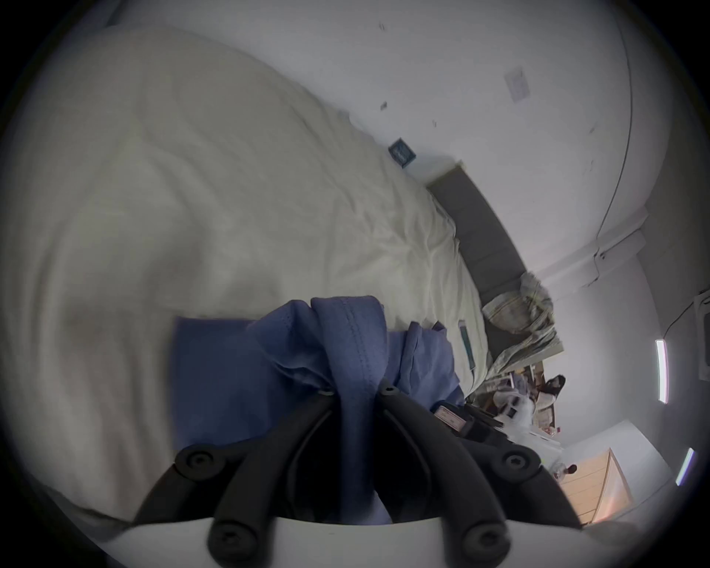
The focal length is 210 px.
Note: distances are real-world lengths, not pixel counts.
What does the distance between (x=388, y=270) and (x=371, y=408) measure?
1.046 feet

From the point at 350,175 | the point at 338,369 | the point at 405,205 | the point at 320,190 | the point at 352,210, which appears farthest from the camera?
the point at 405,205

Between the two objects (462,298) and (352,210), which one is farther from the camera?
(462,298)

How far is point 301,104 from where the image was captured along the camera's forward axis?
1.467 ft

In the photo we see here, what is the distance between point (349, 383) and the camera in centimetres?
8.9

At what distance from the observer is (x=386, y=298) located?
352mm

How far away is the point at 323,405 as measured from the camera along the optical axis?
0.08 metres

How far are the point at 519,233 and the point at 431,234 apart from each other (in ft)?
7.17

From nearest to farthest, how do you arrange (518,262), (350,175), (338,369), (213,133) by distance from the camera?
1. (338,369)
2. (213,133)
3. (350,175)
4. (518,262)

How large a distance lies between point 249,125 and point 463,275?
0.88 m

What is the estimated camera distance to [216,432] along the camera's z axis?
9.0 centimetres

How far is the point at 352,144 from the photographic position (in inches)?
22.73

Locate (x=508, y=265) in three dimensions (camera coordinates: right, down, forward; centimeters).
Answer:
(67.9, -8.4, 77.4)

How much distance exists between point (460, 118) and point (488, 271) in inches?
34.77

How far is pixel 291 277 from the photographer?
224 millimetres

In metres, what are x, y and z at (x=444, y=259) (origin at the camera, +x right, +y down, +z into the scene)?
(0.321, -0.091, 0.713)

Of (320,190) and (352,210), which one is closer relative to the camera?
(320,190)

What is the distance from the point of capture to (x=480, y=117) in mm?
825

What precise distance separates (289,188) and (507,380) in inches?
113.11

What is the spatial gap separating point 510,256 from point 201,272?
3.431 ft

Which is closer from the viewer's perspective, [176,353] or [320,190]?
[176,353]

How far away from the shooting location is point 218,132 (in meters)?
0.20

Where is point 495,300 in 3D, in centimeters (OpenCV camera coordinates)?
(59.3, 6.5, 76.7)
